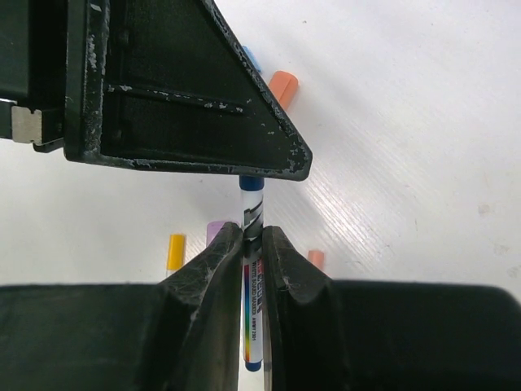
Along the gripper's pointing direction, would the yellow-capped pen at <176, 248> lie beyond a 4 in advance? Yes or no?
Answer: No.
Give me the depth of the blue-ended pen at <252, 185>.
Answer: 5.4 in.
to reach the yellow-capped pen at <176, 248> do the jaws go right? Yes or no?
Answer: No.
